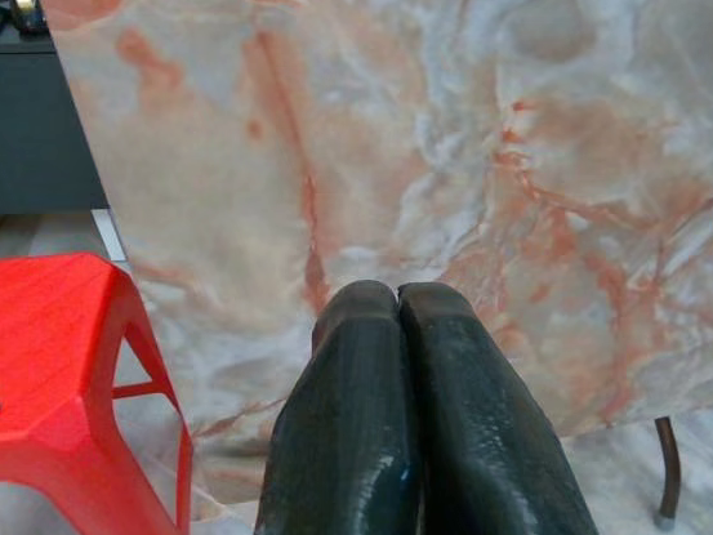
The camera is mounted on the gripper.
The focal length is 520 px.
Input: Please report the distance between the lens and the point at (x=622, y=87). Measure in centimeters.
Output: Its depth is about 37.5 cm.
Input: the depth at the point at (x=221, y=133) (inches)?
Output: The depth is 13.1 in.
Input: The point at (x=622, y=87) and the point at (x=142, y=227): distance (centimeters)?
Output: ~35.3 cm
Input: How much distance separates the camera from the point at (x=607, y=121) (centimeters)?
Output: The point at (x=607, y=121) sits about 39.0 cm away.
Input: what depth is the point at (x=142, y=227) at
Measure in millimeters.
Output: Around 362 mm.
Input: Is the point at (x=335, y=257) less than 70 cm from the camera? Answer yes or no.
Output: Yes.
